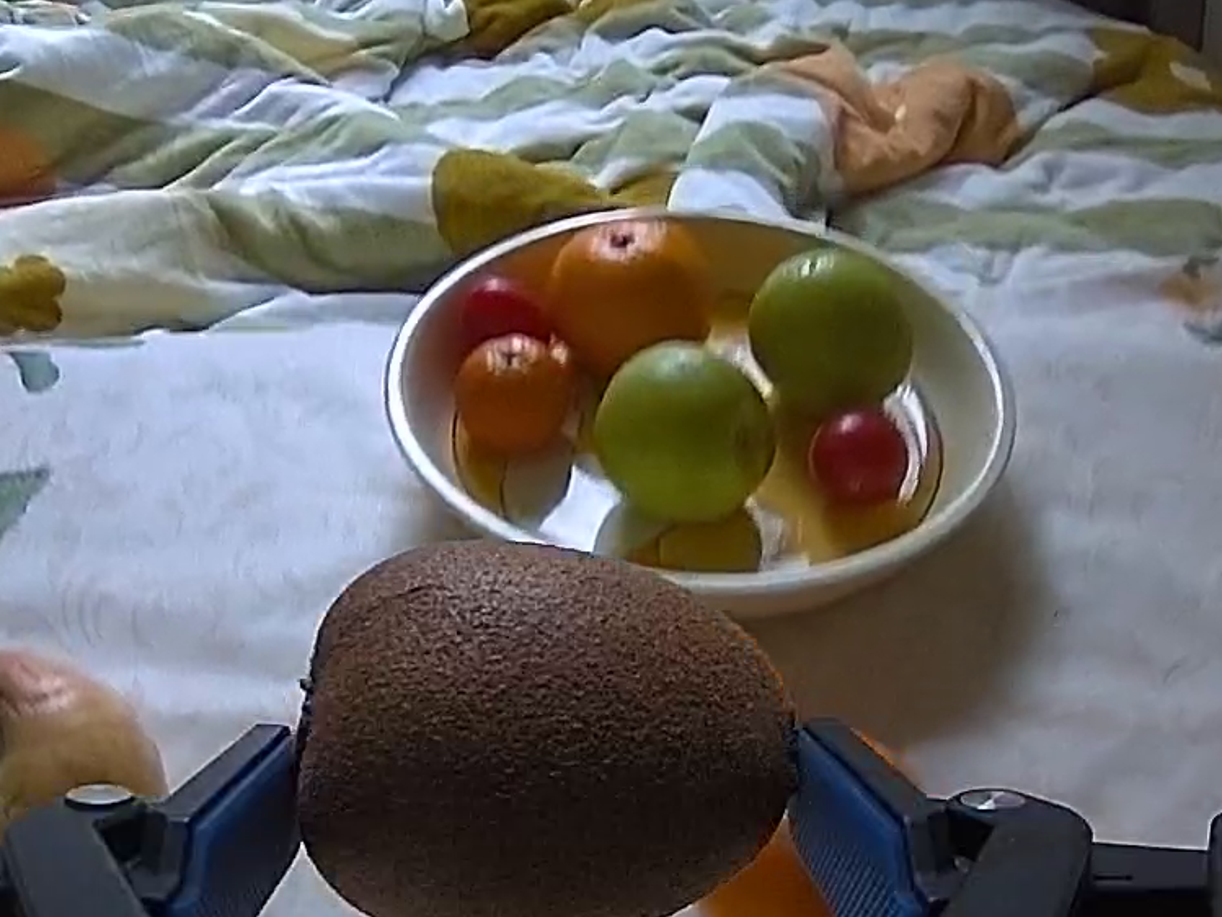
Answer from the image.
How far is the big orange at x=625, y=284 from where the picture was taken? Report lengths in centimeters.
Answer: around 38.6cm
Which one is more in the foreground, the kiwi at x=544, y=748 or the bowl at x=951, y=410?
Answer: the kiwi
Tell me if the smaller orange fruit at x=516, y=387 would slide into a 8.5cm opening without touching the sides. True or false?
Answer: true
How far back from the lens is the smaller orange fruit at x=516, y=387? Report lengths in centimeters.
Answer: around 36.9cm
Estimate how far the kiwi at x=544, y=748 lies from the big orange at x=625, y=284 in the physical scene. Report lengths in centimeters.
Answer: around 28.3cm
